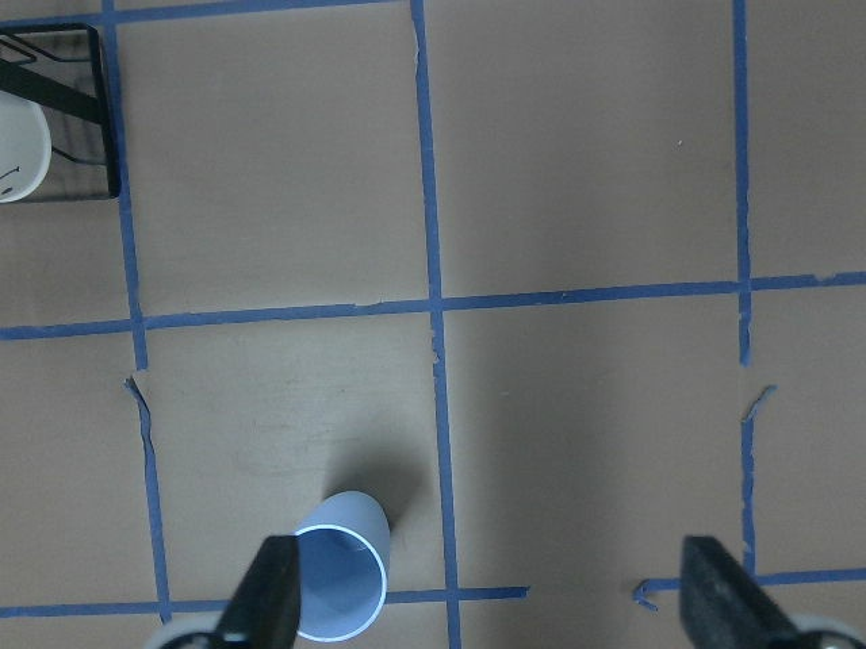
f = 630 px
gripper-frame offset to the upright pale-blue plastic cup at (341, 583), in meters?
0.085 m left, then 0.172 m down, then 0.303 m forward.
